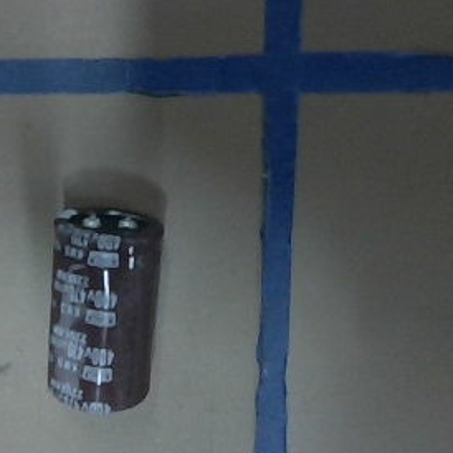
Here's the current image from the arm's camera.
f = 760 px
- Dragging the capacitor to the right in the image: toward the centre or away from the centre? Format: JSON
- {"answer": "toward the centre"}
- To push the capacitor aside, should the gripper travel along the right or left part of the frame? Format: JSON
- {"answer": "left"}
